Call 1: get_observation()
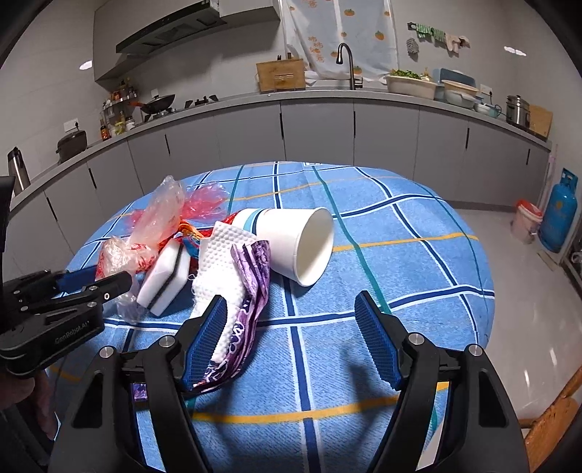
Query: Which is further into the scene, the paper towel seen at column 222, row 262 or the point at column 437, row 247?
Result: the point at column 437, row 247
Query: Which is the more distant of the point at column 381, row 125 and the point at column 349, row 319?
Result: the point at column 381, row 125
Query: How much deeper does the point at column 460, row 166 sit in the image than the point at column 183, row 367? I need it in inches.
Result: 43.7 inches
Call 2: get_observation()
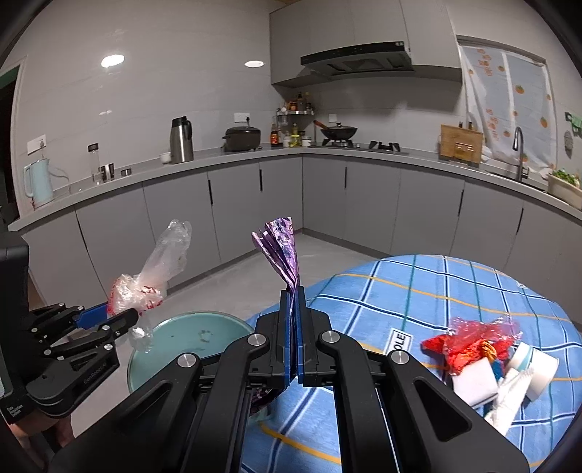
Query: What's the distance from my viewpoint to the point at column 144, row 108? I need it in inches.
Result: 47.2 inches
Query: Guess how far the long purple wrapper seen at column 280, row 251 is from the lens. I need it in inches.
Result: 5.2 inches
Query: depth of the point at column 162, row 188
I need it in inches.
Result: 40.7 inches
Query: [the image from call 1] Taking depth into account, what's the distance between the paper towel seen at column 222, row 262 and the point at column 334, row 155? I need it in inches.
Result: 50.9 inches
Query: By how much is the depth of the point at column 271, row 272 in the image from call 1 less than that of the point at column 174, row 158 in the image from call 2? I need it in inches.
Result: 33.9 inches
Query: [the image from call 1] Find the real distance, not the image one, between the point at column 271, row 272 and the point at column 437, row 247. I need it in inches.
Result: 7.3 inches
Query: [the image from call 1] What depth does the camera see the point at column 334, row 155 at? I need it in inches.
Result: 51.3 inches
